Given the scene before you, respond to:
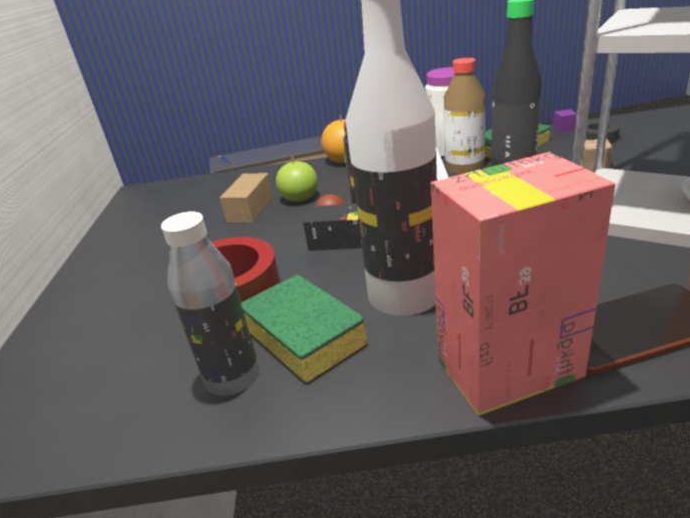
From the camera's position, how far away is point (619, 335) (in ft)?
1.432

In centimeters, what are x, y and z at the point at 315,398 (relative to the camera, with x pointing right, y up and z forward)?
(-2.4, -11.5, 43.2)

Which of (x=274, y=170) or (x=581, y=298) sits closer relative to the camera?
(x=581, y=298)

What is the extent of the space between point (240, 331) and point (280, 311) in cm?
6.3

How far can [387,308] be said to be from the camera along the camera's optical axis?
1.683ft

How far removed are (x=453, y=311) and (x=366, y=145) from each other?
0.500 feet

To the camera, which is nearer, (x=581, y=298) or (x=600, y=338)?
(x=581, y=298)

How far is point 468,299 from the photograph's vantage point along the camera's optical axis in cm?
35.5

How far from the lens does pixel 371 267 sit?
1.640ft

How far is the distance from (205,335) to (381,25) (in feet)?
0.899

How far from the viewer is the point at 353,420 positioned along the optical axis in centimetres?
40.7

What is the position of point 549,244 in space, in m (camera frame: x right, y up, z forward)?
(0.132, 0.009, 0.334)

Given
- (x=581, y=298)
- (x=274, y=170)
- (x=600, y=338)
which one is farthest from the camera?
(x=274, y=170)

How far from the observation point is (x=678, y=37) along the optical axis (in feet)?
1.525

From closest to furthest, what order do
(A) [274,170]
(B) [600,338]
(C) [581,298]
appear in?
(C) [581,298], (B) [600,338], (A) [274,170]

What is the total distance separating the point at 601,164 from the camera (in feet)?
2.290

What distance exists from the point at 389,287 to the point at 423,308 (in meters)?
0.042

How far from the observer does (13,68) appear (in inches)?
25.68

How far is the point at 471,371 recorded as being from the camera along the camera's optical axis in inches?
15.13

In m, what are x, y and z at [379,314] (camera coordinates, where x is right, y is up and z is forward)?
(0.034, -0.055, 0.517)

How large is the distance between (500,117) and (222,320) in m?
0.462

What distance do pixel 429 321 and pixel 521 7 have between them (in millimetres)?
394
